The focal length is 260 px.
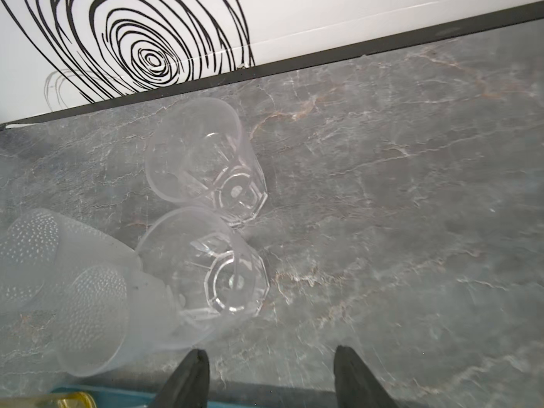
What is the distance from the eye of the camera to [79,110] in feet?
1.474

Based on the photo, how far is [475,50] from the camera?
9.84 inches

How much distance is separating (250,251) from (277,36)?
0.824 ft

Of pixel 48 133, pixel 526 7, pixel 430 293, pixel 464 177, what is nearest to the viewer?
pixel 430 293

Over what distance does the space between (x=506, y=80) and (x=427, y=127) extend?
74 mm

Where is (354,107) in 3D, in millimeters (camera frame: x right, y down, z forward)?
(84, -92, 269)

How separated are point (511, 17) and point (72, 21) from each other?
1.642 ft

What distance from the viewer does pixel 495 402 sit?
16.5cm

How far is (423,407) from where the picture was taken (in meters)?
0.175

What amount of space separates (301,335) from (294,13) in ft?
1.048

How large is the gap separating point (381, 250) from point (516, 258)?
0.090m

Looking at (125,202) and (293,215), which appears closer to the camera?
(293,215)

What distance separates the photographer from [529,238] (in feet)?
0.621

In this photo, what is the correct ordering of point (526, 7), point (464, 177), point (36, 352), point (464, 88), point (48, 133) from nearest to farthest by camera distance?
point (464, 177) < point (464, 88) < point (526, 7) < point (36, 352) < point (48, 133)

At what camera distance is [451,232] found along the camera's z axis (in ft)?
0.674

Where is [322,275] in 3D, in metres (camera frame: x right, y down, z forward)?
(0.043, 0.059, 0.224)

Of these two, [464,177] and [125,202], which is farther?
[125,202]

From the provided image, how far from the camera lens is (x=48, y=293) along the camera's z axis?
0.195 meters

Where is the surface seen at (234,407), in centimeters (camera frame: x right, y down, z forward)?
(-3.0, 15.3, 20.2)

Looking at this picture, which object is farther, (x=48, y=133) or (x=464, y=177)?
(x=48, y=133)

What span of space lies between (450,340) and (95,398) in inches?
12.40

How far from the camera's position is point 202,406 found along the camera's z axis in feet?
0.280

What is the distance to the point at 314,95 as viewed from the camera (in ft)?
0.950
